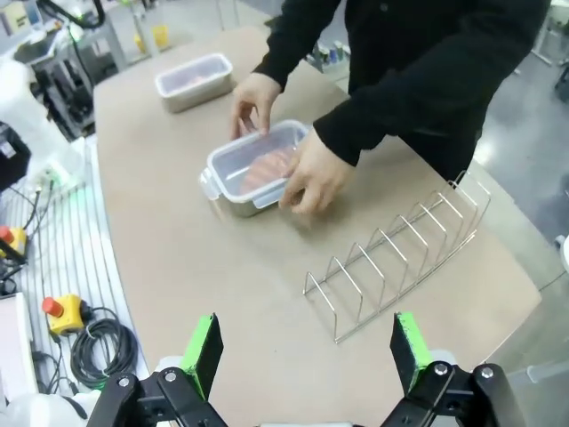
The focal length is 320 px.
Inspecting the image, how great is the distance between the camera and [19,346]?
20.51 inches

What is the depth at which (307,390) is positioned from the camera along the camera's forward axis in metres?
0.382

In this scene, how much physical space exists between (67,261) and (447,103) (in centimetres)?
89.7

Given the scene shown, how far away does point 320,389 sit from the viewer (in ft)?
1.245

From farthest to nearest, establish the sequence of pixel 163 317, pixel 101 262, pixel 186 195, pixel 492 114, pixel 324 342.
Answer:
pixel 492 114 → pixel 101 262 → pixel 186 195 → pixel 163 317 → pixel 324 342

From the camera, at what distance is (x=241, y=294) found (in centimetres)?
47.8

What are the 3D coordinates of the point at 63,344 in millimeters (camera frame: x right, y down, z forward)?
(-469, 263, 562)

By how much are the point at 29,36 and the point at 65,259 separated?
10.994ft

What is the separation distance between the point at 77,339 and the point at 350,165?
2.014ft

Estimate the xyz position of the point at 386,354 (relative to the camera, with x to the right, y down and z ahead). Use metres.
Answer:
(0.140, 0.170, 0.385)

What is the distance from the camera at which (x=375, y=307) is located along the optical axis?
0.424m

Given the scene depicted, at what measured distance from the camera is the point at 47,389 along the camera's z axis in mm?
508

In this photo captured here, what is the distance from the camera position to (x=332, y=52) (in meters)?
2.104

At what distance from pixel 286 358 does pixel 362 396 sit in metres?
0.113

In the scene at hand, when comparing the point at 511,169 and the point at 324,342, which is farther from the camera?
the point at 511,169

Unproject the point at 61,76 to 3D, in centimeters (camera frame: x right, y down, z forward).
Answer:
(-175.1, -119.1, 200.0)

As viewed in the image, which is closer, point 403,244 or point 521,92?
point 403,244

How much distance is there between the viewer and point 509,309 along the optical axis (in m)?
0.371

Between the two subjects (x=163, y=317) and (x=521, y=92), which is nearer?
(x=163, y=317)

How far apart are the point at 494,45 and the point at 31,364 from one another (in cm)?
98.9

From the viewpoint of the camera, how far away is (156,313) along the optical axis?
1.595ft

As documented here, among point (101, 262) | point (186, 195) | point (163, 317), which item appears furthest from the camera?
point (101, 262)

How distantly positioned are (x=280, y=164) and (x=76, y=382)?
0.595 metres
